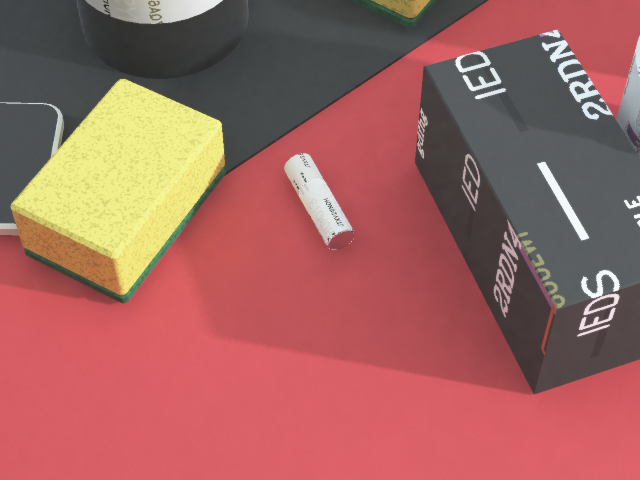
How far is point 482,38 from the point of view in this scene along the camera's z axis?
2.327 ft

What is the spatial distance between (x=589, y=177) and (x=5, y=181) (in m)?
0.273

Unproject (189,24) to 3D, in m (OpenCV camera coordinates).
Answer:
(-0.064, -0.106, 0.663)

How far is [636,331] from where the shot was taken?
1.879 ft

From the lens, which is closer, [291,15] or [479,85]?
[479,85]

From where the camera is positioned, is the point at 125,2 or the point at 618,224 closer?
the point at 618,224

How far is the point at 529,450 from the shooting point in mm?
573

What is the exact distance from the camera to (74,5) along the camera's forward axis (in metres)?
0.720

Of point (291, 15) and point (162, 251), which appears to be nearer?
point (162, 251)

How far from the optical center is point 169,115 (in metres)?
0.625

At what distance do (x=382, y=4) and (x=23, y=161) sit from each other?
203 millimetres

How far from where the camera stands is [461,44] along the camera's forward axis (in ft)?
2.319

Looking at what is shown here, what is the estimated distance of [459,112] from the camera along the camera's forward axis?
1.927ft

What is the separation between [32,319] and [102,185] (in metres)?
0.069

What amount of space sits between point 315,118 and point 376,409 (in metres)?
0.166

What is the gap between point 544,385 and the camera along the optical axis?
58.3 centimetres

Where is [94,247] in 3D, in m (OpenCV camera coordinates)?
(-0.097, 0.003, 0.584)
